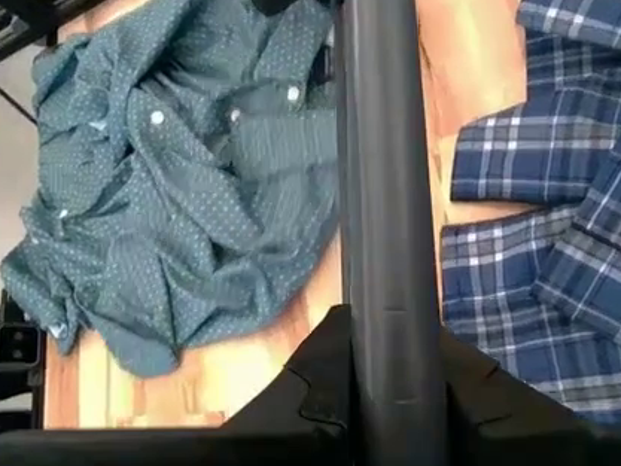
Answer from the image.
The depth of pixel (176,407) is 17.0 inches.
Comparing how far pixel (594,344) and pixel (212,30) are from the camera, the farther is pixel (212,30).
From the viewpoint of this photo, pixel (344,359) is 3.0 inches away.
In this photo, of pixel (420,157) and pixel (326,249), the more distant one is pixel (326,249).
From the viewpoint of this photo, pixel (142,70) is 19.5 inches away.
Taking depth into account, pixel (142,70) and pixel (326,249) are 10.7 inches apart.
